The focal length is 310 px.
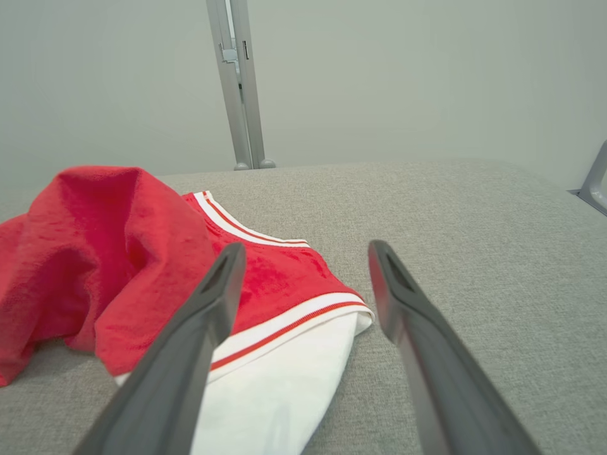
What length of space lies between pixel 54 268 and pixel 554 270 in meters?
0.369

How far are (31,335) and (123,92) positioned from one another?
0.623 m

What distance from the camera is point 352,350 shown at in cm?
20.4

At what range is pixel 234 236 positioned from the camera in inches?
11.34

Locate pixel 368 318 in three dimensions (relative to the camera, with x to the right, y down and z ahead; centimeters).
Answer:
(4.5, 6.2, 21.4)

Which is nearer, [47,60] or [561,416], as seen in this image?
[561,416]

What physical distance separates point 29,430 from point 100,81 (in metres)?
0.686

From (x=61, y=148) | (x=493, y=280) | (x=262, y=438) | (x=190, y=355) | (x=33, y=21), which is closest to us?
(x=190, y=355)

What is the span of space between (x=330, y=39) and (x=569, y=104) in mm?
648

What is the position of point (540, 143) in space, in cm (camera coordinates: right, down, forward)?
(64.2, -22.9, 84.3)

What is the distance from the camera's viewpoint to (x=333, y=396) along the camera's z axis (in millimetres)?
181

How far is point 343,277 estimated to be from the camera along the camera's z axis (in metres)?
0.253

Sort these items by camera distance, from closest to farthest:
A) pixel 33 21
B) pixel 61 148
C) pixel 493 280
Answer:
pixel 493 280
pixel 33 21
pixel 61 148

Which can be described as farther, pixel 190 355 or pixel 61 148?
pixel 61 148

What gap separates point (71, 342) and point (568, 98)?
1090 millimetres

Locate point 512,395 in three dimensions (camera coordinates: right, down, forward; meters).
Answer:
(0.122, 0.098, 0.181)

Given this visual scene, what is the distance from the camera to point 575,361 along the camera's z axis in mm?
197

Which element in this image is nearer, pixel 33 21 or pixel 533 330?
pixel 533 330

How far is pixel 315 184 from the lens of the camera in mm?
387

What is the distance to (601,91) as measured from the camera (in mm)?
785

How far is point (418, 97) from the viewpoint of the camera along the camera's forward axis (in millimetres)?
729

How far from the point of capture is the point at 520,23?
2.186 ft

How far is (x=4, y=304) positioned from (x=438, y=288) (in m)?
0.287
